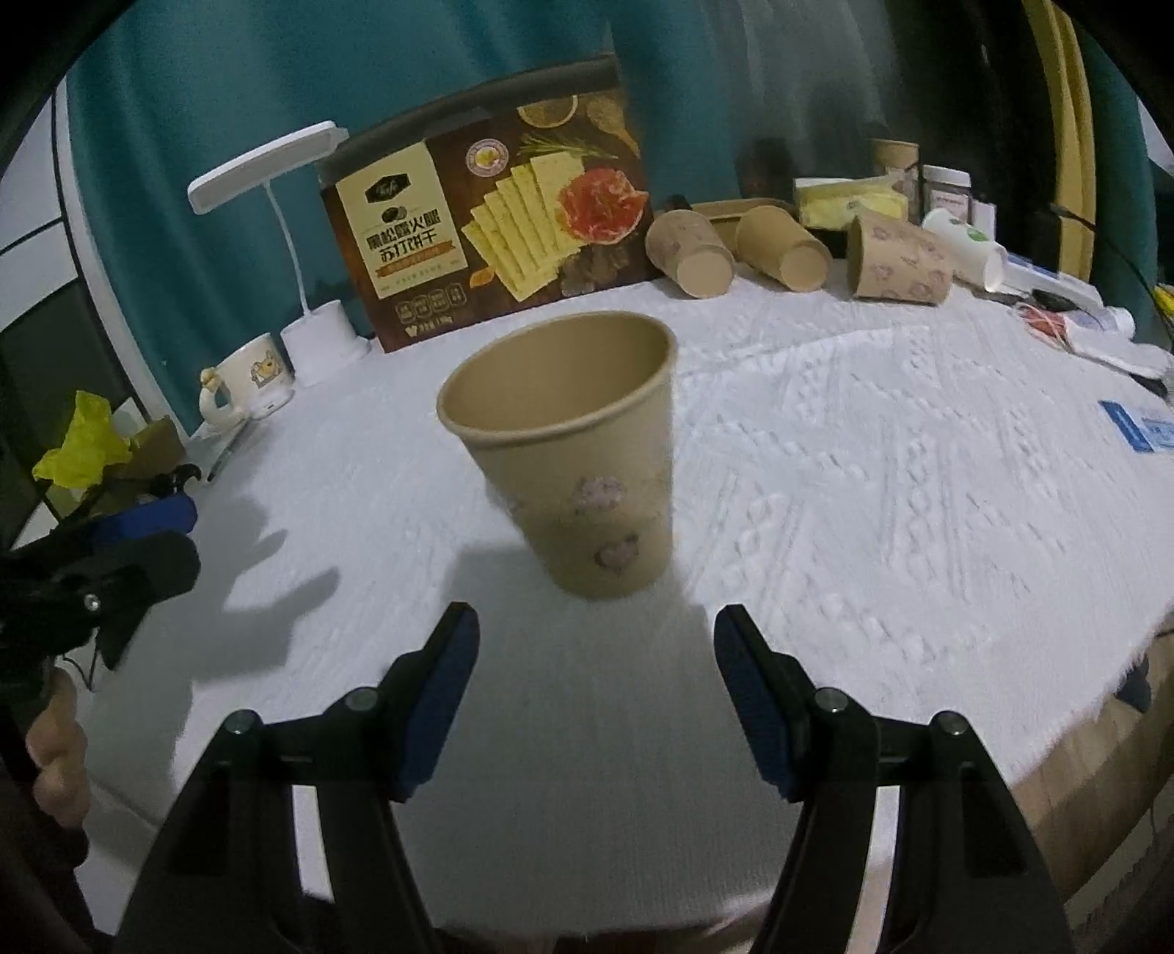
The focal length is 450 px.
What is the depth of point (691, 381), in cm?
26.2
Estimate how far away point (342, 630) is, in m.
0.177
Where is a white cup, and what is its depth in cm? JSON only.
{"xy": [254, 376], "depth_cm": 43.5}
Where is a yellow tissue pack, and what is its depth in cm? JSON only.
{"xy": [829, 207], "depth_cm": 34.6}
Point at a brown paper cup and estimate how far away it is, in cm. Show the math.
Position in the image: (605, 494)
Opposite edges: (469, 451), (671, 456)
Size in pixels = sqrt((671 - 469)^2 + (456 - 451)^2) = 202 px
Physical size ≈ 5.8 cm
Depth = focal length * physical size / size in pixels = 450 * 5.8 / 202 = 12.9 cm
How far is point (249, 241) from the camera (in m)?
0.423
